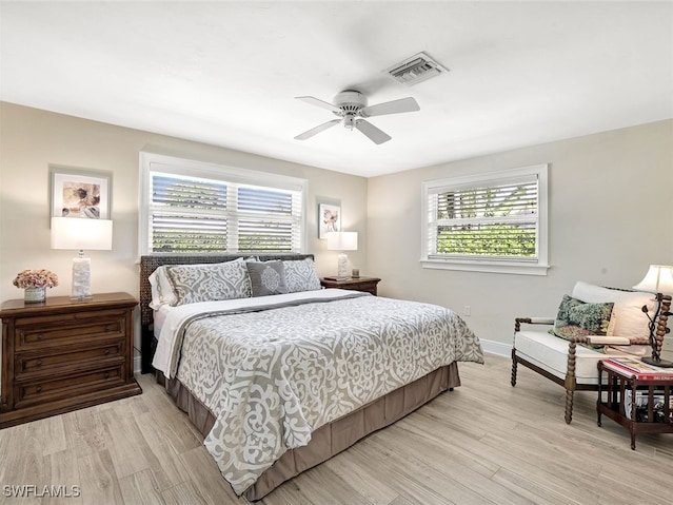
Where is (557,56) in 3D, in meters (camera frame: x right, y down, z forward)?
(1.32, -1.17, 1.99)

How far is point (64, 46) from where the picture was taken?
1950 millimetres

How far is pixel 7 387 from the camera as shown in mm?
2318

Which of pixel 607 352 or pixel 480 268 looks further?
pixel 480 268

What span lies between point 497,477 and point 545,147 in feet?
10.7

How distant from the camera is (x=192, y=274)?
3.08 m

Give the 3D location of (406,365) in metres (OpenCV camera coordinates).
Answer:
(0.49, 0.80, 2.36)

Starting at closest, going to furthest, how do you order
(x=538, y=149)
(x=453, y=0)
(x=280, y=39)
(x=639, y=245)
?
(x=453, y=0), (x=280, y=39), (x=639, y=245), (x=538, y=149)

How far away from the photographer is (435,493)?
1703 mm

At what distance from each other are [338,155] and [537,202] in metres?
2.36

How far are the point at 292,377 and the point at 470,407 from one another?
168 cm

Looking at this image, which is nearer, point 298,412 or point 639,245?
point 298,412

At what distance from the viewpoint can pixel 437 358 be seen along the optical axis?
104 inches

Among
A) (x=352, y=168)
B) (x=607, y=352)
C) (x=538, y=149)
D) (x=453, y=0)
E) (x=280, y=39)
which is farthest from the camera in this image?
(x=352, y=168)

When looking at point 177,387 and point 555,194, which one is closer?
point 177,387

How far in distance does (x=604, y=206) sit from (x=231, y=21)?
3.58 metres

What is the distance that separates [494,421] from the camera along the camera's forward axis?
2426 mm

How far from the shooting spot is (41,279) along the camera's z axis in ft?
8.43

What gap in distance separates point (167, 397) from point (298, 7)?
2.89 metres

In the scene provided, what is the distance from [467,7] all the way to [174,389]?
10.3ft

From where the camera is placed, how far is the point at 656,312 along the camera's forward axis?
2.47m

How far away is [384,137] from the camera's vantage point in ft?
8.56

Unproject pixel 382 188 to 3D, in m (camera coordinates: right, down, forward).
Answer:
(0.73, -1.01, 5.25)
